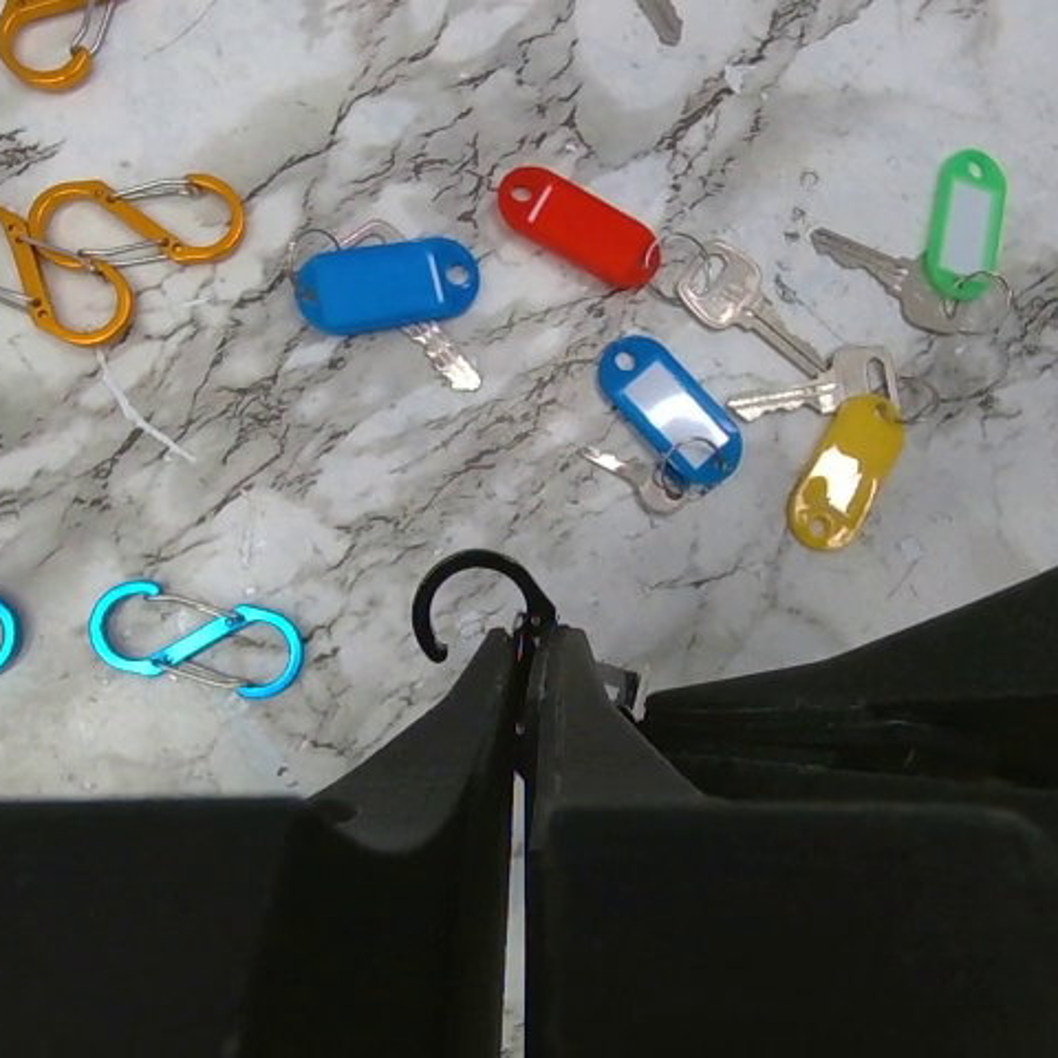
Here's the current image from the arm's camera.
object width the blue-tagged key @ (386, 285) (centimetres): 2.2
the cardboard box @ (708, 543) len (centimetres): No cardboard box in this image
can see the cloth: No
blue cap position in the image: No blue cap in this image
